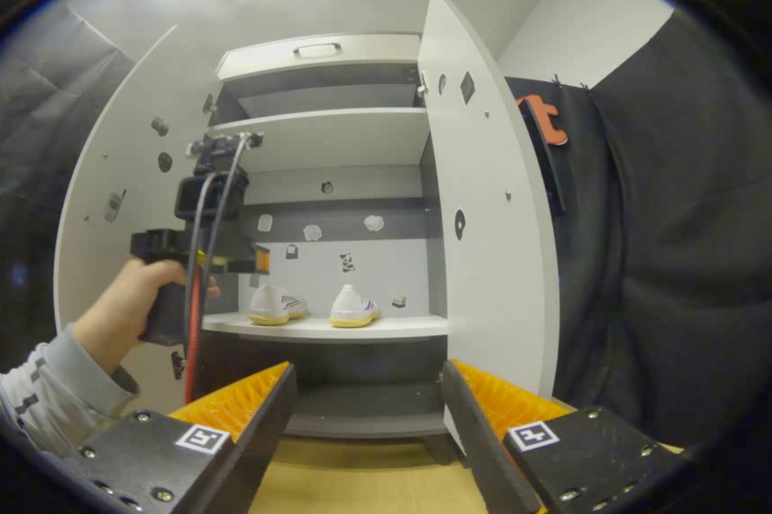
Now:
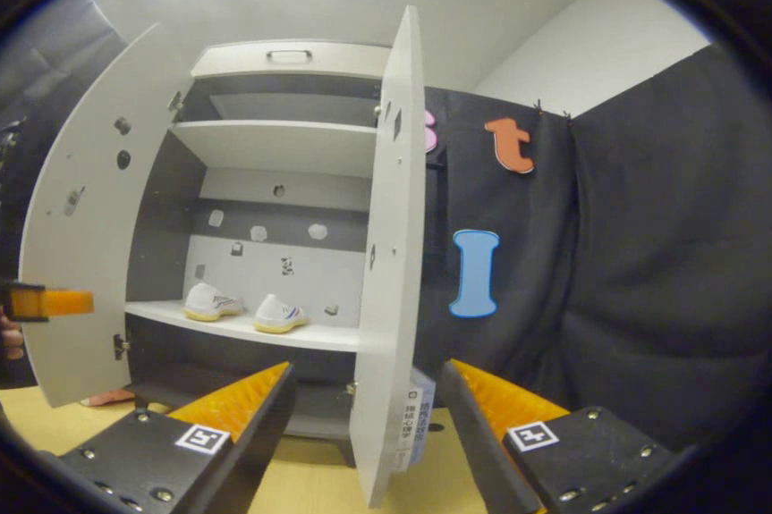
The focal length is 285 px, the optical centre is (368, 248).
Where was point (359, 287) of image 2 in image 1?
[432, 270]
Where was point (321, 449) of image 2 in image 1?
[411, 449]
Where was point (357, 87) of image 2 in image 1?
[392, 73]
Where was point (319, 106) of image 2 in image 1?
[354, 98]
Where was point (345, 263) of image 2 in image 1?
[408, 251]
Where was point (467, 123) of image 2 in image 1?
hidden
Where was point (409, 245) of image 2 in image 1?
[532, 184]
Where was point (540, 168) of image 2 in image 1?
[574, 138]
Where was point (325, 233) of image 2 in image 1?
[381, 224]
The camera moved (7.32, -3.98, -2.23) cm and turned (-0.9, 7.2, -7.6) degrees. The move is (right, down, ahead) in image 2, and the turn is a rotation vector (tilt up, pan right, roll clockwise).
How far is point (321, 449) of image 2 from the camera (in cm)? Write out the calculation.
Same point in image 1: (411, 449)
Lens distortion: too large to triangulate
Depth ≈ 48.1 cm
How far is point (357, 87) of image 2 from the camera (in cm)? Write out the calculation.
Same point in image 1: (392, 73)
Lens distortion: too large to triangulate
Depth ≈ 58.7 cm
